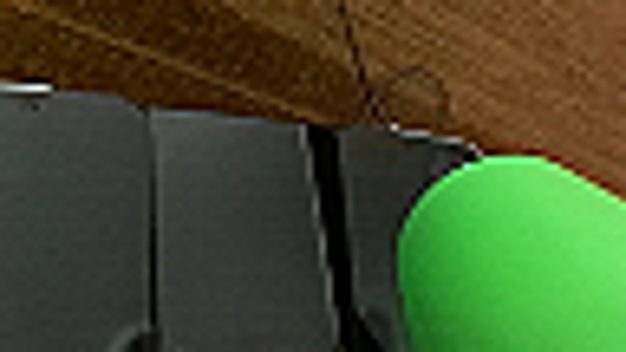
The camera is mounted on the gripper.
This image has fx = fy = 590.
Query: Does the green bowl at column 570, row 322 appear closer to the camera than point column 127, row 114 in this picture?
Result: Yes.
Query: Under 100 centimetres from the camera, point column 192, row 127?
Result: Yes.
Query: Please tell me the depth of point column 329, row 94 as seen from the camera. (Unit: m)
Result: About 0.951 metres from the camera.
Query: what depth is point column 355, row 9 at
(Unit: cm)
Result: It's roughly 99.5 centimetres from the lens.
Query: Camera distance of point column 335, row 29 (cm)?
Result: Roughly 96.9 centimetres from the viewpoint.
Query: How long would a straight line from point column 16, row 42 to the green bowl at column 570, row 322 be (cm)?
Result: Straight line: 73.8 centimetres.
